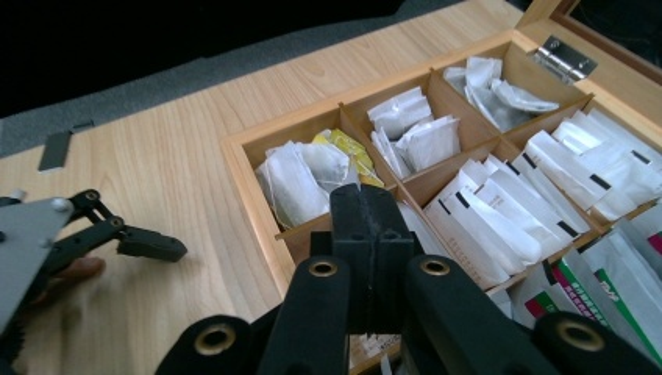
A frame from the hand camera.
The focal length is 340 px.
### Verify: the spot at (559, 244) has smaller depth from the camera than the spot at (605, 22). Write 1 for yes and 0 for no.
1

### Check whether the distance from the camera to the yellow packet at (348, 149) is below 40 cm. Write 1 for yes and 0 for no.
1

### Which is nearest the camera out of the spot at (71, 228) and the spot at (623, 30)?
The spot at (71, 228)

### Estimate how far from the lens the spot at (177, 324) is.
22.3 cm

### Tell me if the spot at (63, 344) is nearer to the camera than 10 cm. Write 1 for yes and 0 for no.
0

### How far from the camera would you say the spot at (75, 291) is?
24.0 cm

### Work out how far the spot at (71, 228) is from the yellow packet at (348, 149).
22.1 cm

